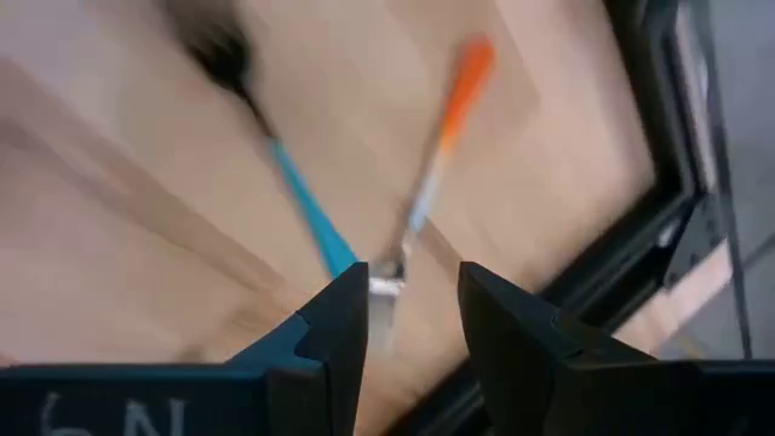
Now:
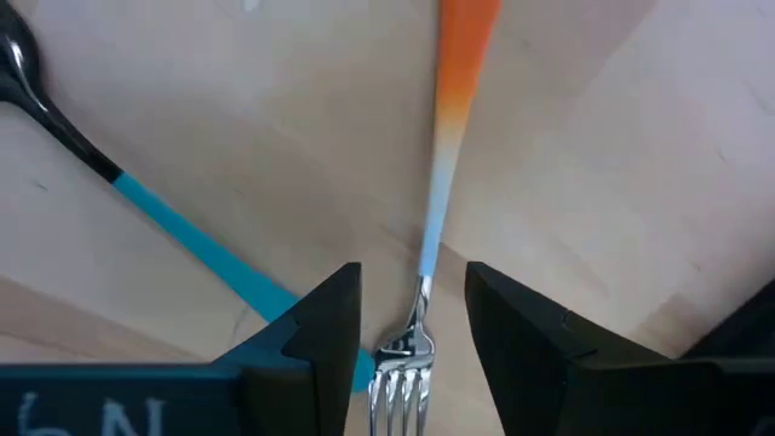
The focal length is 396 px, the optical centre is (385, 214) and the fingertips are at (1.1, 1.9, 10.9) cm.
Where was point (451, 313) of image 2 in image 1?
[425, 259]
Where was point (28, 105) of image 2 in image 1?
[248, 98]
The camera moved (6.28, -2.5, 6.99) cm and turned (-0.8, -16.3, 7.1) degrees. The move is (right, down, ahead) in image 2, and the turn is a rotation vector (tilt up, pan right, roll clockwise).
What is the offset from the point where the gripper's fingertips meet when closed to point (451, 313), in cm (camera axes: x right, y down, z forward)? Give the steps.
Same point in image 1: (425, 259)
Lens distortion: small
With the camera's turn undone = (425, 259) rotated by (0.8, 16.3, -7.1) degrees = (551, 244)
Disparity in x = 551 - 451 = 100 px
Pixels from centre = 551 - 385 = 166 px
Depth = (focal length * move right - pixels from centre * move ahead) / disparity = (396 * 6.28 - 166 * 6.99) / 100 = (2486.88 - 1160.34) / 100 = 1326.54 / 100 = 13.3 cm
Right of the camera = (x - centre x) * depth / focal length = (451 - 385) * 13.3 / 396 = 2.2 cm
Down from the camera = (y - centre y) * depth / focal length = (313 - 214) * 13.3 / 396 = 3.3 cm
From the fingertips = (right, down, depth) - fingertips = (2.2, 3.3, 13.3) - (1.1, 1.9, 10.9) = (1.1, 1.4, 2.4) cm
If I closed now, would that point be between the fingertips? no
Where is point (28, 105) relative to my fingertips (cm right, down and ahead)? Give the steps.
Same point in image 1: (248, 98)
Lens distortion: small
With the camera's turn undone = (248, 98) rotated by (0.8, 16.3, -7.1) degrees = (353, 109)
Disparity in x = 353 - 28 = 325 px
Pixels from centre = 353 - 385 = -32 px
Depth = (focal length * move right - pixels from centre * move ahead) / disparity = (396 * 6.28 - (-32) * 6.99) / 325 = (2486.88 - (-223.68)) / 325 = 2710.56 / 325 = 8.3 cm
Right of the camera = (x - centre x) * depth / focal length = (28 - 385) * 8.3 / 396 = -7.5 cm
Down from the camera = (y - centre y) * depth / focal length = (105 - 214) * 8.3 / 396 = -2.3 cm
From the fingertips = (right, down, depth) - fingertips = (-7.5, -2.3, 8.3) - (1.1, 1.9, 10.9) = (-8.6, -4.2, -2.6) cm
If I closed now, would that point be between the fingertips? no
